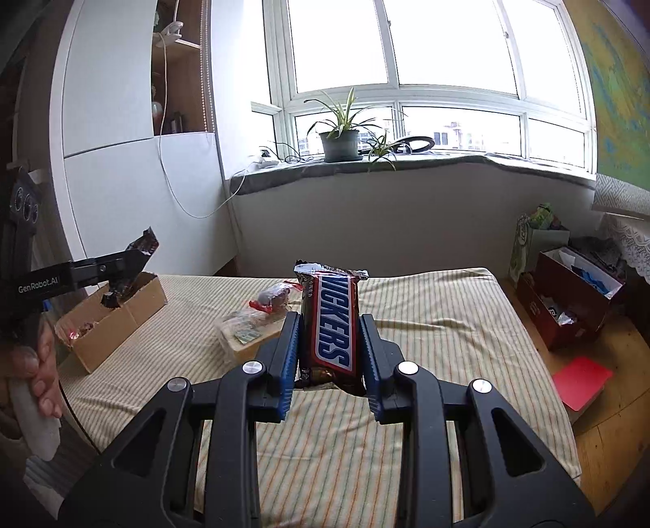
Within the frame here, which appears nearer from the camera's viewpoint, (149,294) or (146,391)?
(146,391)

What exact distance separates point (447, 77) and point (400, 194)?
1.13 meters

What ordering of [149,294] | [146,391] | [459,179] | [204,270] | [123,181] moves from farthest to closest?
[204,270]
[459,179]
[123,181]
[149,294]
[146,391]

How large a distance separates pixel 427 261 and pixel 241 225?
0.73 m

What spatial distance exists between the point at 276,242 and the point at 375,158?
485 millimetres

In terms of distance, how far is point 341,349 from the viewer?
0.322ft

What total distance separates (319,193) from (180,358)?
0.67 metres

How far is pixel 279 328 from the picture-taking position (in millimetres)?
315

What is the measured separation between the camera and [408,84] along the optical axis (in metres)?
1.23

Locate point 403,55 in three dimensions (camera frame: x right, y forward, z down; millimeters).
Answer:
(483, 1133, -1261)

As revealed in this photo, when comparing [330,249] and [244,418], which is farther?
[330,249]

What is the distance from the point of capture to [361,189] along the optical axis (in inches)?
31.41

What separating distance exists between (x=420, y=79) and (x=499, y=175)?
3.242 feet

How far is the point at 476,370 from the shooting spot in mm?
233

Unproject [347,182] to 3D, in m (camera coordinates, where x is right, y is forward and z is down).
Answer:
(0.071, 0.798, -0.245)

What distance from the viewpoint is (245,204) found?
0.93m

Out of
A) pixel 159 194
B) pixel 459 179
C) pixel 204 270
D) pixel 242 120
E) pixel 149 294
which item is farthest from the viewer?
pixel 242 120

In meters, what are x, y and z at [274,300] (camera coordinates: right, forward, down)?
(-0.070, 0.330, 0.060)

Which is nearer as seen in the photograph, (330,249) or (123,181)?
(123,181)

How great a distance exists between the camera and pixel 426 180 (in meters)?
0.74

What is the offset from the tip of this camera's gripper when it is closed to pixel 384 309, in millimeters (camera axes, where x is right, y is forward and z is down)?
(90, 248, 46)

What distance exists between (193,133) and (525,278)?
49.42 inches

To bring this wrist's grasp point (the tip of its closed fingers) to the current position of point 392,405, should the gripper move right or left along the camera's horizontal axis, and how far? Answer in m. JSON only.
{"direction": "right", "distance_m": 0.020}

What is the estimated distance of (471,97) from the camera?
1.13 meters

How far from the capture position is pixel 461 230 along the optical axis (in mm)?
774

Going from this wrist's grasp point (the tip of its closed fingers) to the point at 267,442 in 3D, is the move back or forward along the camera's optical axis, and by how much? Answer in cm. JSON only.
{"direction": "forward", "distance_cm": 6.4}

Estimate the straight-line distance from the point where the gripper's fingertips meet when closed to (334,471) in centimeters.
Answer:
15.7
